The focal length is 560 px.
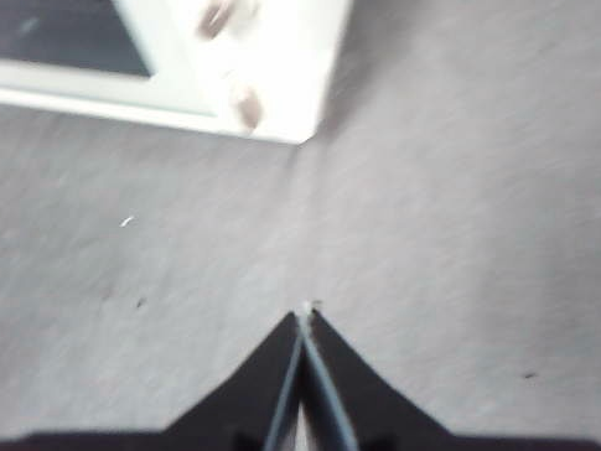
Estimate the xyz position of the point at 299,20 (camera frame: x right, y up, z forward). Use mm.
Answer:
(-1, 108, 292)

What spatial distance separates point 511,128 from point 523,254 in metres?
0.10

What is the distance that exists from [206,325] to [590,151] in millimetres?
287

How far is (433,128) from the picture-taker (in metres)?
0.41

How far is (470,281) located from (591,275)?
0.07 metres

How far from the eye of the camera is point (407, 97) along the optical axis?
42.1 cm

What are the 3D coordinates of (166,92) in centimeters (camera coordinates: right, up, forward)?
(-8.9, 8.9, 37.2)

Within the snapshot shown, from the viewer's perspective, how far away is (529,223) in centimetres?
36.8

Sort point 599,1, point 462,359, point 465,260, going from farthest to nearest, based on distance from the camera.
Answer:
point 599,1, point 465,260, point 462,359

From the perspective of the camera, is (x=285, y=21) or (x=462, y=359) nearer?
(x=285, y=21)

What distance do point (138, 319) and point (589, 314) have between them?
28.3 cm

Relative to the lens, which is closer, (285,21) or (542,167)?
(285,21)

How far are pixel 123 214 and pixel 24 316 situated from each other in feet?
0.30

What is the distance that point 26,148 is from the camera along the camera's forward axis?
0.44 metres

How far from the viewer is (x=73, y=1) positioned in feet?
1.01

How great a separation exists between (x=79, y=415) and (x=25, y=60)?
23.9 cm

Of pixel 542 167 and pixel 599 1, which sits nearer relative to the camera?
pixel 542 167

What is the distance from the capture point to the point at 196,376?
350mm

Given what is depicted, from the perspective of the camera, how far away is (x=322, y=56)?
0.36m

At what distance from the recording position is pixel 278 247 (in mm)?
380

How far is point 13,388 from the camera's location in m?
0.36

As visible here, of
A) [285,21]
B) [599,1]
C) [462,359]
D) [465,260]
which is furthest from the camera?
[599,1]

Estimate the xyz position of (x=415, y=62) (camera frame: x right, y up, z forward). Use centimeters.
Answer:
(9.0, 12.8, 43.4)
